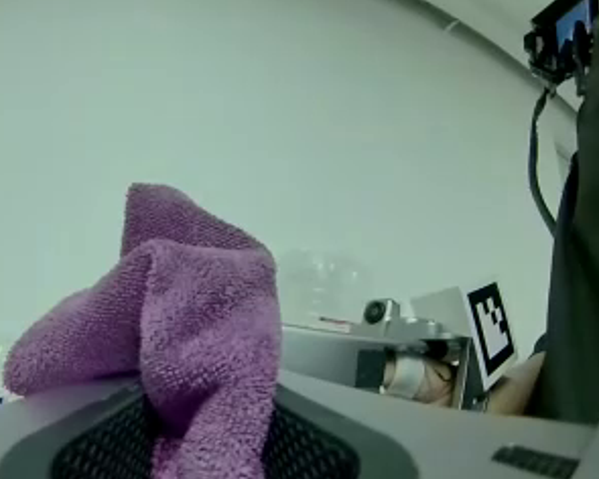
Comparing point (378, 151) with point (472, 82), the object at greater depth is point (472, 82).
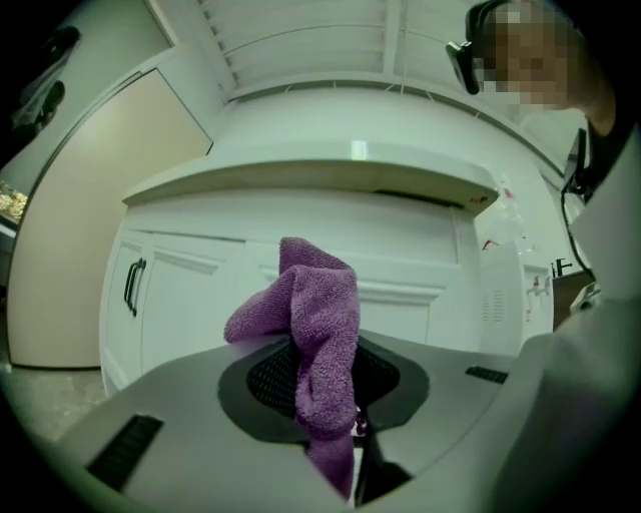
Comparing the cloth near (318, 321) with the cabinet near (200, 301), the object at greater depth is the cabinet.
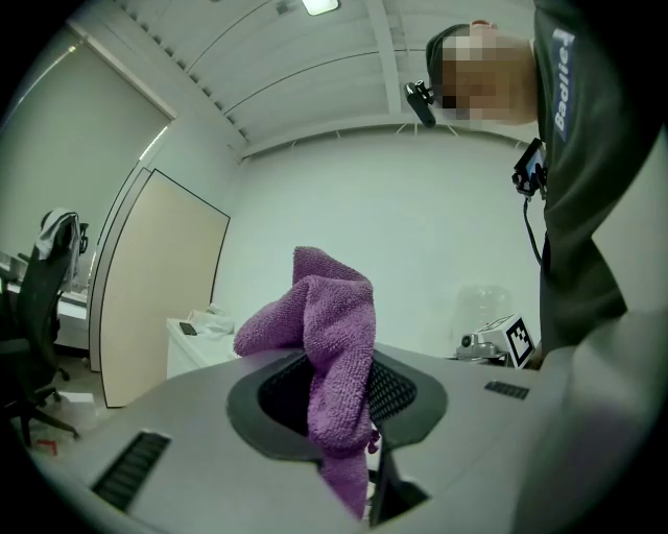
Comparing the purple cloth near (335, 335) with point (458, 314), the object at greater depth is point (458, 314).
